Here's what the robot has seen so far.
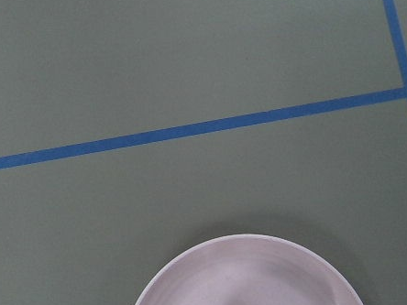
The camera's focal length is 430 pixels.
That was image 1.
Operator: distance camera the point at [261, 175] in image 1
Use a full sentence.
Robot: Seen from the camera, the point at [261, 175] in image 1 lies at a depth of 37.2 centimeters.
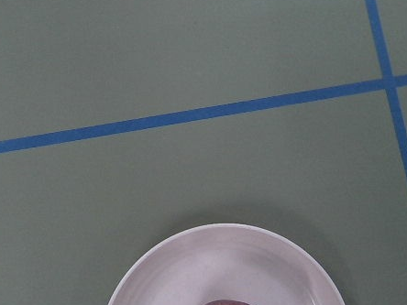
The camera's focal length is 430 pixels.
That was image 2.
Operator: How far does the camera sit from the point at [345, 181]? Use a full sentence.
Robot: The estimated depth of the point at [345, 181] from the camera is 38.0 centimeters.
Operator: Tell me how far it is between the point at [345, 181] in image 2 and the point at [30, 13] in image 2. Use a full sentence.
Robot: The segment joining the point at [345, 181] in image 2 and the point at [30, 13] in image 2 has a length of 31.1 centimeters.
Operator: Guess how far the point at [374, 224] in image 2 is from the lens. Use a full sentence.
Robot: The range from the camera to the point at [374, 224] in image 2 is 37.7 centimeters.
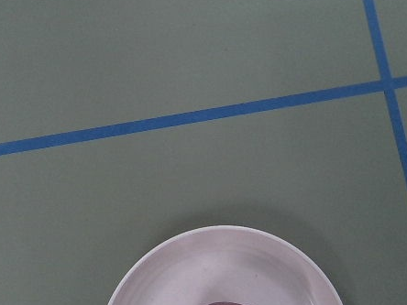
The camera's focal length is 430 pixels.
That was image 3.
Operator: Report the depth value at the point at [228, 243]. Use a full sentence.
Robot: Looking through the camera, the point at [228, 243] is about 34.6 centimeters away.
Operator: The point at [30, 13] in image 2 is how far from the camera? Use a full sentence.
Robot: The depth of the point at [30, 13] in image 2 is 37.0 centimeters.
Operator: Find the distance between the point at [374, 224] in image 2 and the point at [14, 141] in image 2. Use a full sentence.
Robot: The Euclidean distance from the point at [374, 224] in image 2 to the point at [14, 141] in image 2 measures 31.8 centimeters.
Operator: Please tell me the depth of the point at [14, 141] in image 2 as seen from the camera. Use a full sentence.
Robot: The z-distance from the camera to the point at [14, 141] in image 2 is 35.2 centimeters.
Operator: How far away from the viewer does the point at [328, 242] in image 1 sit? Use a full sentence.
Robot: The point at [328, 242] in image 1 lies at roughly 36.7 centimeters from the camera.
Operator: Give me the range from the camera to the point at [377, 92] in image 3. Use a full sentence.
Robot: The camera's distance to the point at [377, 92] in image 3 comes out to 39.8 centimeters.
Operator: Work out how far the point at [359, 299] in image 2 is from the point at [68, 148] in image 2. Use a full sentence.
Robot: The point at [359, 299] in image 2 and the point at [68, 148] in image 2 sit about 28.0 centimeters from each other.
